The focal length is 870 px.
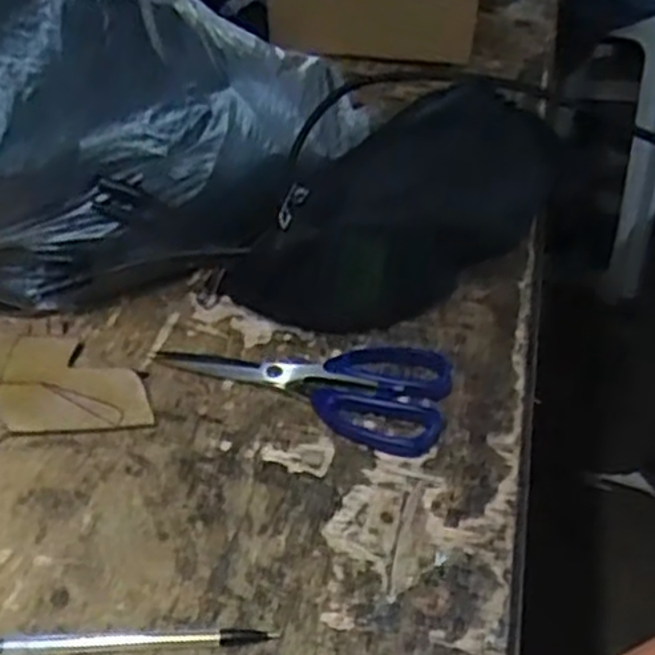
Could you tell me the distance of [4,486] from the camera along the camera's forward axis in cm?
48.2

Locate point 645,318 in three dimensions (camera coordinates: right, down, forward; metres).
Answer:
(0.661, -0.016, 1.823)

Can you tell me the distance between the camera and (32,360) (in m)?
0.554

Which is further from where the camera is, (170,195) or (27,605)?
(170,195)

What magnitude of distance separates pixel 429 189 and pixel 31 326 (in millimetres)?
277

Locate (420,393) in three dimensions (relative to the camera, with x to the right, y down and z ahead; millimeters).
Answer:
(58, 42, 546)

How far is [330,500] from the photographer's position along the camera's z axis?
48.2cm

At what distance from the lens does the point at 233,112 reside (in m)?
0.617

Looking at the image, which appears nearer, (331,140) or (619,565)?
(331,140)

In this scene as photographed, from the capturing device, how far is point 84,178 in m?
0.538

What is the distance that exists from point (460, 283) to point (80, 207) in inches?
10.38

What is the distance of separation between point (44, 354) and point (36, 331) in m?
0.024

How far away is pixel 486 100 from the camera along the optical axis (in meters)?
0.683

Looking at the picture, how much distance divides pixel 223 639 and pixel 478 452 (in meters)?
0.194

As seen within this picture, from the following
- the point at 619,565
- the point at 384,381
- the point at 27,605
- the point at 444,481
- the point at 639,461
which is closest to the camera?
the point at 27,605

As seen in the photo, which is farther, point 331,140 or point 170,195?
point 331,140

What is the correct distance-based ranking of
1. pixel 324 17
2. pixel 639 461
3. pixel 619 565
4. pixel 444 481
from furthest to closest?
1. pixel 639 461
2. pixel 619 565
3. pixel 324 17
4. pixel 444 481

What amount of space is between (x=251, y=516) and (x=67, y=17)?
1.087 ft

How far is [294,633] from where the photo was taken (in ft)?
1.359

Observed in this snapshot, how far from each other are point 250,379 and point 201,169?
0.468 ft

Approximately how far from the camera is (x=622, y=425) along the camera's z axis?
155.1 cm

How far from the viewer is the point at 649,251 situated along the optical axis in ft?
5.947

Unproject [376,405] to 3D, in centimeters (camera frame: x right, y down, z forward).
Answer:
(3.0, 4.9, 53.5)
